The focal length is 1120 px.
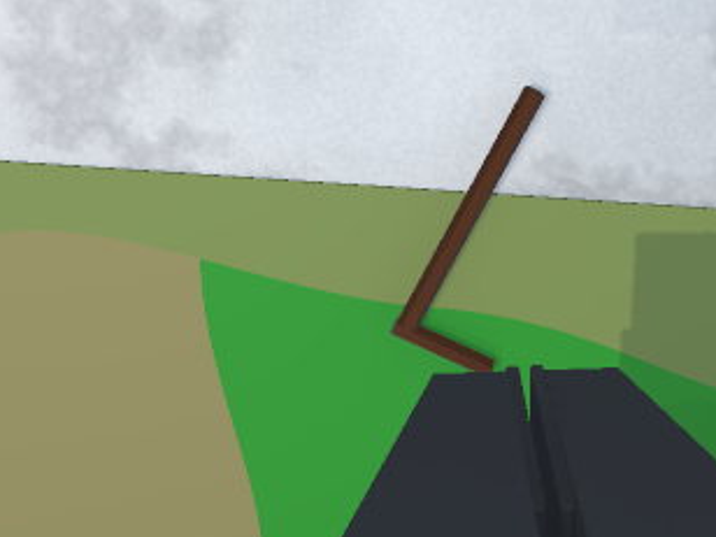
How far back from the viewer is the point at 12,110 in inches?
6.20

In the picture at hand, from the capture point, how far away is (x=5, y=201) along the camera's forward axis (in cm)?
16.2

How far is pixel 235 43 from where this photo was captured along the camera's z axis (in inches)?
5.95

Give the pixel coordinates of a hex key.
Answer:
[459,235]

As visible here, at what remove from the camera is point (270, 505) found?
179 mm

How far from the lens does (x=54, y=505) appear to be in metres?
0.182

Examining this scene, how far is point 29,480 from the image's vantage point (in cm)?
18.1
